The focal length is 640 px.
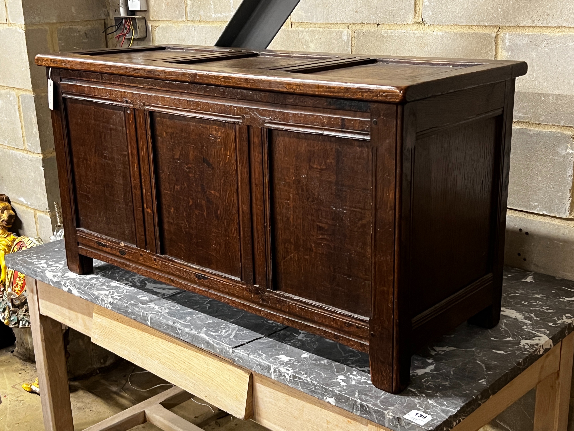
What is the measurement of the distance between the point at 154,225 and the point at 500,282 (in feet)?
2.75

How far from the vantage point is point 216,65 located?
4.80ft

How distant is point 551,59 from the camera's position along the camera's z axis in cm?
160

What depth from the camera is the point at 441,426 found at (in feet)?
3.67

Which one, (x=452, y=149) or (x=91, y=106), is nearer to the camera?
(x=452, y=149)

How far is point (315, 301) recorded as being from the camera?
4.30 ft

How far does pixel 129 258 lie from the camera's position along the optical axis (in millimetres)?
1700

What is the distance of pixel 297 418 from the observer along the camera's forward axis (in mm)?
1353

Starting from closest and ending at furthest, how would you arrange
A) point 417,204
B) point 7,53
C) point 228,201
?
point 417,204 < point 228,201 < point 7,53

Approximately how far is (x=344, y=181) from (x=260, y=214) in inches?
9.3

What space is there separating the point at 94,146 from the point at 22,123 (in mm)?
1211

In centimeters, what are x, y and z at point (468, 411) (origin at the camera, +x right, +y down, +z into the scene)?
(34, 36, 118)

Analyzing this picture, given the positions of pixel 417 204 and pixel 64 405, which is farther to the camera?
pixel 64 405

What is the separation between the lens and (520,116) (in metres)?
1.70

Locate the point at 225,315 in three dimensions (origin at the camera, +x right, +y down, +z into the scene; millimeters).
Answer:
(-152, 246, 1574)

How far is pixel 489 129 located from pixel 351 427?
2.18 ft

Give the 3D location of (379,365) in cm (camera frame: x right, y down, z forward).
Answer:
(17, 28, 120)

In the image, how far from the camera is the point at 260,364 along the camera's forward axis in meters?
1.35

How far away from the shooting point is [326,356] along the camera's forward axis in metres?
1.37

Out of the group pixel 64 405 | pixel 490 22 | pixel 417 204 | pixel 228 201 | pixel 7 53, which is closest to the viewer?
pixel 417 204

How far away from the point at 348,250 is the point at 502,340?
45cm

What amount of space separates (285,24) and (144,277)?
3.18ft

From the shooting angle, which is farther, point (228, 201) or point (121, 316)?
point (121, 316)
